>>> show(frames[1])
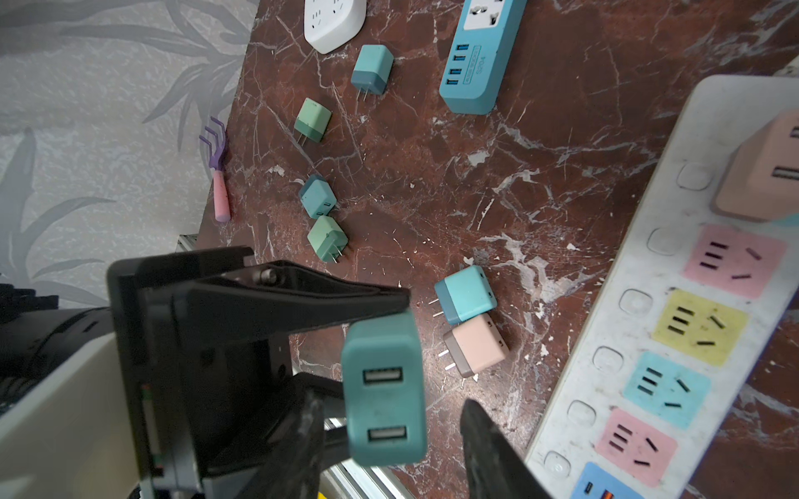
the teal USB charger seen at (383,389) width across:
2.5 centimetres.
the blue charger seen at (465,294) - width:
4.8 centimetres.
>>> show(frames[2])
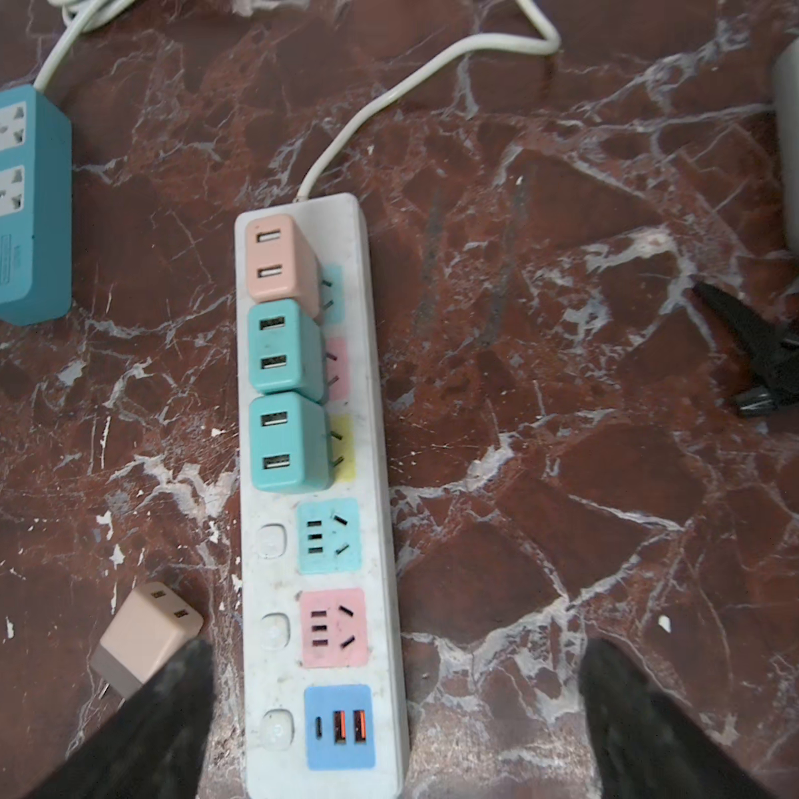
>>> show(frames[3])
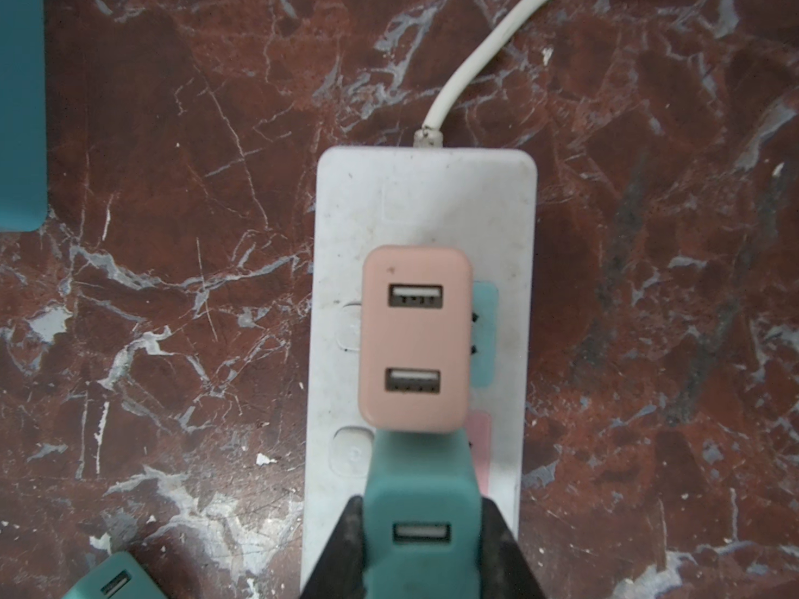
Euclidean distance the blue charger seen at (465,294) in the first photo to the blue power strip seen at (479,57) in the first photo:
20.9 centimetres.
